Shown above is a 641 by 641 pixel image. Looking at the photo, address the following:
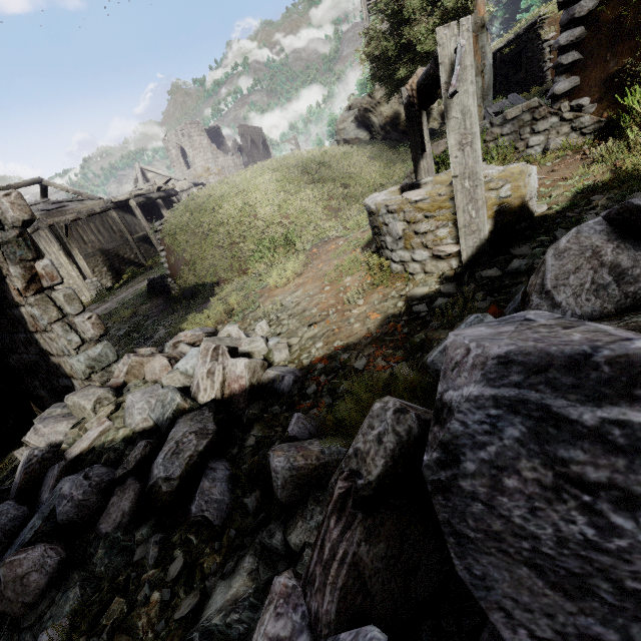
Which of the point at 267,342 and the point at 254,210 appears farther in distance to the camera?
the point at 254,210

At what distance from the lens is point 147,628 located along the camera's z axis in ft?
6.17

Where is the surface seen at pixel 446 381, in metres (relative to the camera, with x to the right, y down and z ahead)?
(0.42, 0.20, 1.07)

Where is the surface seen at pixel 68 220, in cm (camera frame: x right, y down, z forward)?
(-1416, -560, 1802)

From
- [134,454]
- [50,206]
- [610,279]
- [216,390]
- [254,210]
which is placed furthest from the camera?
[50,206]

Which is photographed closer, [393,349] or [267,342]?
[393,349]

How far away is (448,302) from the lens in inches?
119

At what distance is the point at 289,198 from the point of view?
33.5 feet

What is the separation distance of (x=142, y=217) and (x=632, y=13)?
25.6 m

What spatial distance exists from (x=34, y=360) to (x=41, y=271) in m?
2.02

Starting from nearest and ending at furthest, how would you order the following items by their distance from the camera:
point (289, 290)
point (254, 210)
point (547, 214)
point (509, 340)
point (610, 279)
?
point (509, 340), point (610, 279), point (547, 214), point (289, 290), point (254, 210)

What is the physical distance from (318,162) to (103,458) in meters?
11.7

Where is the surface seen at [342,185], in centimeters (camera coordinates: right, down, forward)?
(73, -458, 1091)

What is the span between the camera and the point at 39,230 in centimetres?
1969

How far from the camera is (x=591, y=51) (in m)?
4.55

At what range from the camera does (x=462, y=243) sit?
11.1ft

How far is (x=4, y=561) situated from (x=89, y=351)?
2741 millimetres

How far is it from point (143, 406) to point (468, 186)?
397 cm

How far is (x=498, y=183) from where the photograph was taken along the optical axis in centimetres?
321

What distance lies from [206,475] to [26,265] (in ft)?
13.2

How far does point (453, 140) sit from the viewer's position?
302 centimetres

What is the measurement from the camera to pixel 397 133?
80.4 ft

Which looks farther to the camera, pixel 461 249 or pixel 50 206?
pixel 50 206
